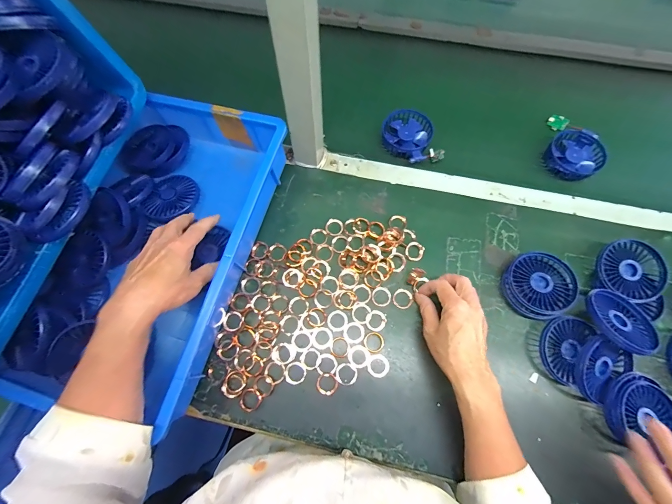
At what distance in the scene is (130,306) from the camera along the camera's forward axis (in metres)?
0.300

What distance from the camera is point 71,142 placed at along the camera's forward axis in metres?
0.361

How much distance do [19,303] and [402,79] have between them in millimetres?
942

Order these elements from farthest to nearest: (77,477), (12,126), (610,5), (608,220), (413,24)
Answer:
(610,5)
(413,24)
(608,220)
(12,126)
(77,477)

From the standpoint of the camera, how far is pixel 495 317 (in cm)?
42.6

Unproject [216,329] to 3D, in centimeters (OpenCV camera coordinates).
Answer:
(-16.5, 10.7, 41.2)

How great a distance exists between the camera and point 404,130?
550 mm

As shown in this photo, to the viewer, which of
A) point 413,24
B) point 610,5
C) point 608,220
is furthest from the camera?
point 610,5

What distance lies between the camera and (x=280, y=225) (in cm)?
47.7

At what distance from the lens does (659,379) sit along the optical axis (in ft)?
1.301

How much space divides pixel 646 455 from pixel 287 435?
381 millimetres

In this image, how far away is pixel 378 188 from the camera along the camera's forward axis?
19.46 inches

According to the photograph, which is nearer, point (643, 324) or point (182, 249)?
point (182, 249)

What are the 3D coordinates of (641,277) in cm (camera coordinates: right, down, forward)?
(42.8, 3.6, 42.0)

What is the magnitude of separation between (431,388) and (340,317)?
0.501 feet

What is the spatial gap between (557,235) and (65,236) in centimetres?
68.5

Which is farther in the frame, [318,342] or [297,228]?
[297,228]

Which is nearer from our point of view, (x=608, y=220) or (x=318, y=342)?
(x=318, y=342)

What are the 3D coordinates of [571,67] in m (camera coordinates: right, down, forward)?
(0.587, -0.460, 0.746)

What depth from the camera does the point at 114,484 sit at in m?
0.279

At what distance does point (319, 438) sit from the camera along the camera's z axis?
1.252ft

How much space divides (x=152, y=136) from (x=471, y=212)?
1.771 ft

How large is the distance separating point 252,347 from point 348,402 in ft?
0.487
